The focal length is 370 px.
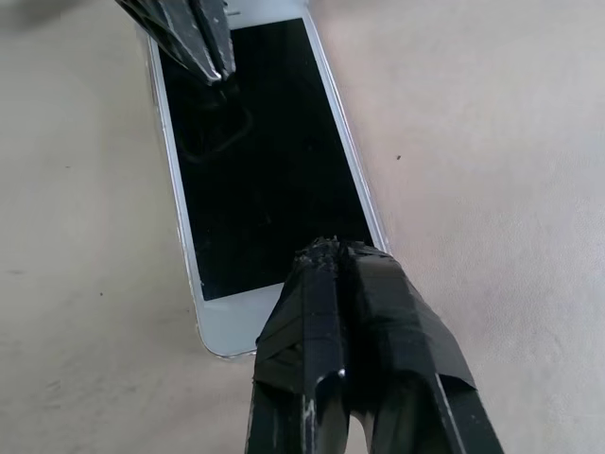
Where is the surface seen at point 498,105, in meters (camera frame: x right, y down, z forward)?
(0.078, -0.047, 0.143)

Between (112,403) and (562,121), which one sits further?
(562,121)

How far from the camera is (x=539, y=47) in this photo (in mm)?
151

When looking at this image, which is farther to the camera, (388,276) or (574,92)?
(574,92)

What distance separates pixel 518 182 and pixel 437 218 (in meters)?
0.035

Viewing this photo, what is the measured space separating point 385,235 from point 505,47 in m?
0.100

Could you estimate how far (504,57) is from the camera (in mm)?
149

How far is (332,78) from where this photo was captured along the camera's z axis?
13.1 cm

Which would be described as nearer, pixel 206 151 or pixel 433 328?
pixel 433 328

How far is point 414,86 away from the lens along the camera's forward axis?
0.143 m

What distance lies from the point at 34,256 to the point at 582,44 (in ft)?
0.731

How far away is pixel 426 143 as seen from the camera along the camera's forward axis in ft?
0.445

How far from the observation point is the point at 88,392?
0.357 ft

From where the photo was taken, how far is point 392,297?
0.214ft

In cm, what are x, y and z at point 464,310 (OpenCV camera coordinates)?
(5.3, 2.6, 11.7)

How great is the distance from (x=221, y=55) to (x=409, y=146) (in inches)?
2.80

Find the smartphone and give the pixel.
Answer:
[256, 150]

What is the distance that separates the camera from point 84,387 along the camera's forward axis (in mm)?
109
